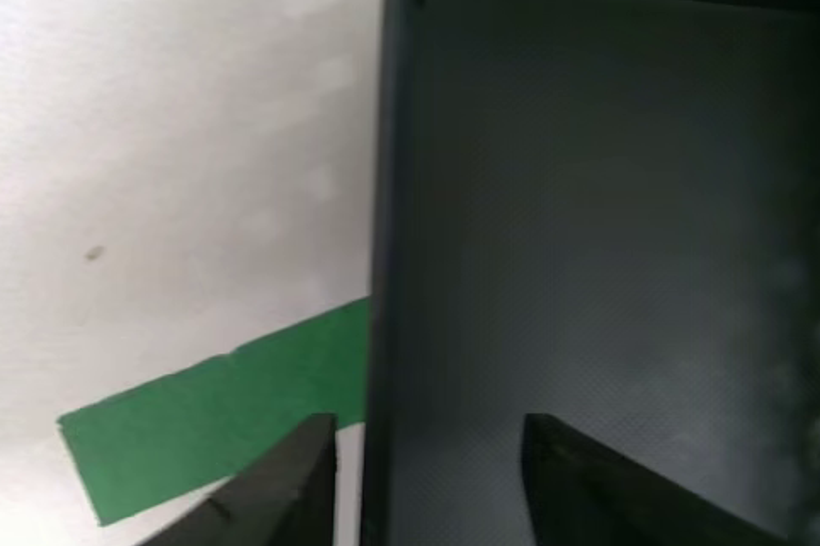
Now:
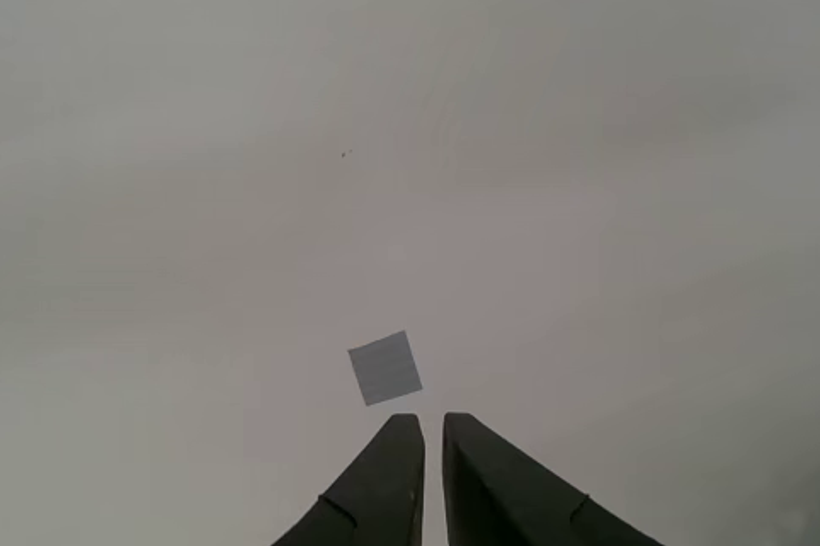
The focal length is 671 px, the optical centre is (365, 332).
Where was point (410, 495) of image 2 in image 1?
on the gripper
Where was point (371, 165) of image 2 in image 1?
out of view
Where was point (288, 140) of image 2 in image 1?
out of view
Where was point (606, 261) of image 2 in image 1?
out of view
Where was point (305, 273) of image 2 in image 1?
out of view
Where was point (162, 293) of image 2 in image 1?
out of view
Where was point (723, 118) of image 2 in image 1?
out of view
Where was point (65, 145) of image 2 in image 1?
out of view
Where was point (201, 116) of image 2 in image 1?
out of view
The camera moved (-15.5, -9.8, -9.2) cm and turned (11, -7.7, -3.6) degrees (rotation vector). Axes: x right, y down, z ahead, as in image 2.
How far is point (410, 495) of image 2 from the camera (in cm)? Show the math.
Same point in image 1: it moves with the camera, so can't triangulate
Estimated depth ~ 7.4 cm
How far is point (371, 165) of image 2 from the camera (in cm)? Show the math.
Same point in image 1: out of view, so can't triangulate
Estimated depth ~ 26.2 cm
